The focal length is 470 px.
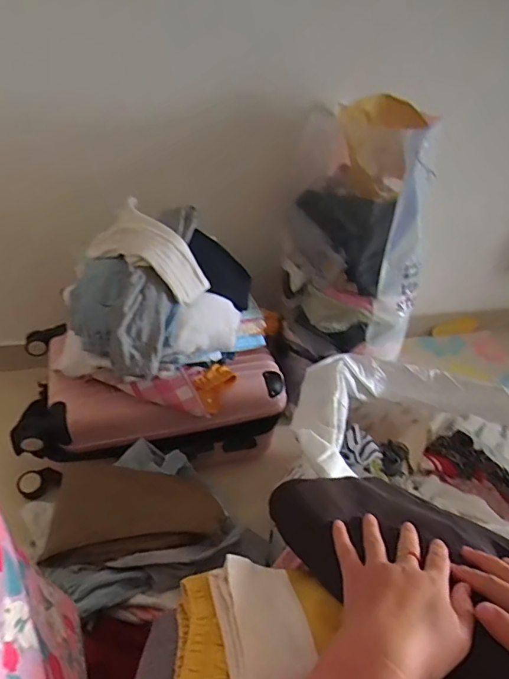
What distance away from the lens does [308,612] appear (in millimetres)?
387

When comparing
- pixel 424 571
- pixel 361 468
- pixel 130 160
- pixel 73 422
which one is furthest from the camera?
pixel 130 160

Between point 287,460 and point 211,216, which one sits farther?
point 211,216

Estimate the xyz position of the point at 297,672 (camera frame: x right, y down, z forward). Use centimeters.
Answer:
(3.0, 23.3, 33.1)

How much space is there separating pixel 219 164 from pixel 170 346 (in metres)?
0.634

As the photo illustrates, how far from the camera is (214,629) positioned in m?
0.357

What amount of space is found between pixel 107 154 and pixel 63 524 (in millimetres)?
1059

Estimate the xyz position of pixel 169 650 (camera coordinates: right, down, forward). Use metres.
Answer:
(-0.065, 0.236, 0.361)

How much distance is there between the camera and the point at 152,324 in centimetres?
86.5

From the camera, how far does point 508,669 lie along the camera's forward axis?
1.068ft

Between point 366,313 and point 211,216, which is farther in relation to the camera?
point 211,216

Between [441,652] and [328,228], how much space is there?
85.2cm

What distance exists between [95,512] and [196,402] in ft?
0.938

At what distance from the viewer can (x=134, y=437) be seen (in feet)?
3.365

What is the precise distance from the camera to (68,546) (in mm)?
806

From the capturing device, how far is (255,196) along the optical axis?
1.301m

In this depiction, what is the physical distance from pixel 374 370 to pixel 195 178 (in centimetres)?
79.3

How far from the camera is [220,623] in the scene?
36.1 centimetres

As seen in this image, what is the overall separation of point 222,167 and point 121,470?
2.758 ft

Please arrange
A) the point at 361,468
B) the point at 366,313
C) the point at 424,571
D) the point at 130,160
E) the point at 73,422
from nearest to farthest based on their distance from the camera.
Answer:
the point at 424,571, the point at 361,468, the point at 73,422, the point at 366,313, the point at 130,160

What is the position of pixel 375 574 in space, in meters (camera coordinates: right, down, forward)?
(0.094, 0.181, 0.366)

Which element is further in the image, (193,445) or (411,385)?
(193,445)

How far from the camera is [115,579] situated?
0.776m
